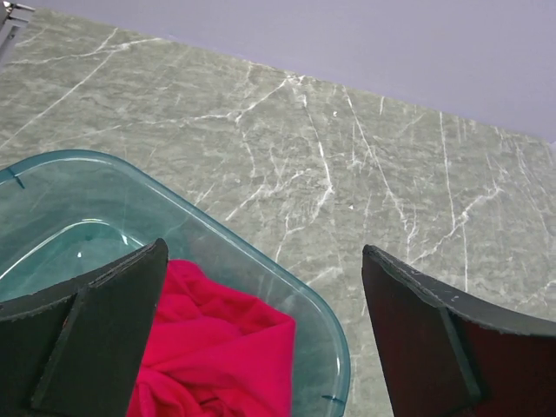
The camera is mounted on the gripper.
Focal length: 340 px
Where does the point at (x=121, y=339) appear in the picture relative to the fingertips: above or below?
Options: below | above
below
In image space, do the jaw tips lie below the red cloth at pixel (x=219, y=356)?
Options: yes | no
no
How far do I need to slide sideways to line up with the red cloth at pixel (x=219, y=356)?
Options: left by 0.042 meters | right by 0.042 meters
left by 0.042 meters
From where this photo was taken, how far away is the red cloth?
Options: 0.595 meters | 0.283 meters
0.283 meters
